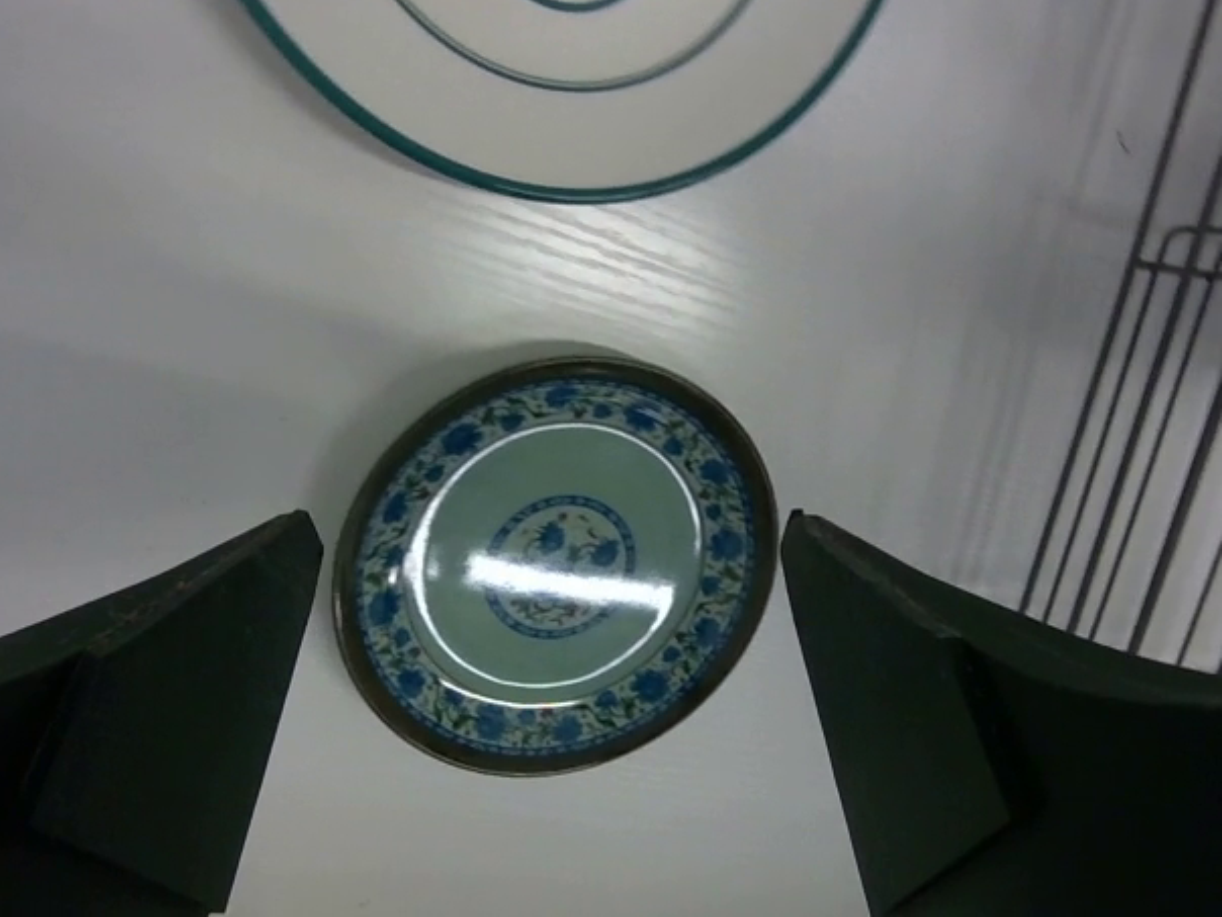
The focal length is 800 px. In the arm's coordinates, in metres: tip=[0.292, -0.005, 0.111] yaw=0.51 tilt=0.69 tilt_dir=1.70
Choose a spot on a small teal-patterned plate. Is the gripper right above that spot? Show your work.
Small teal-patterned plate: at (555, 557)
Going straight down, the gripper lands at: (464, 421)
Error right in the image ≈ 0.030 m
Error up in the image ≈ -0.052 m
Image right, in the arm's axes = (cos(yaw), sin(yaw)) = (cos(0.51), sin(0.51)) = (0.873, 0.488)
Image up, in the arm's axes = (-sin(yaw), cos(yaw)) = (-0.488, 0.873)
Move = error right × image right + error up × image up = 0.030 × (0.873, 0.488) + (-0.052) × (-0.488, 0.873) = (0.052, -0.031) m
Goal = tip + move = (0.292, -0.005) + (0.052, -0.031) = (0.344, -0.036) m
Length of the move = √(0.052² + (-0.031)²) = 0.061 m
Lined up (within 0.02 m)? 0.061 ≥ 0.02, so no
